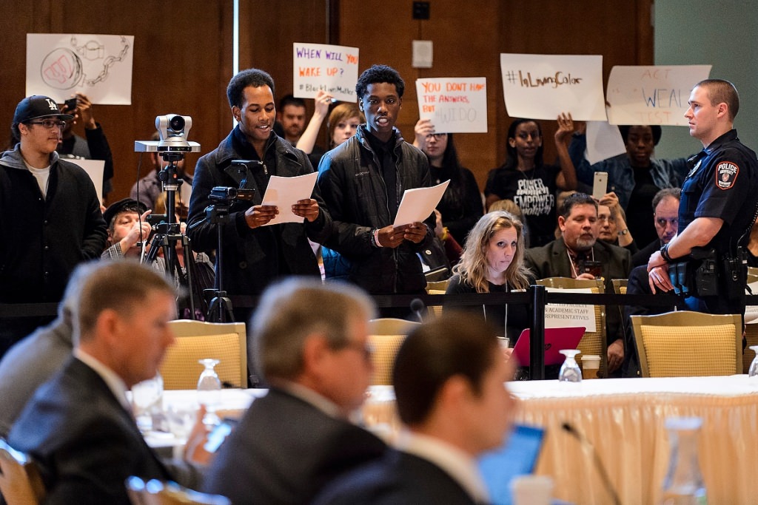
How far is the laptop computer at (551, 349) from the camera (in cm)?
865.0
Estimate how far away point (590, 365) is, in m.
7.96
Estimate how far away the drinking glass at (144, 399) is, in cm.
601.7
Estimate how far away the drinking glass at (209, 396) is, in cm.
654.8
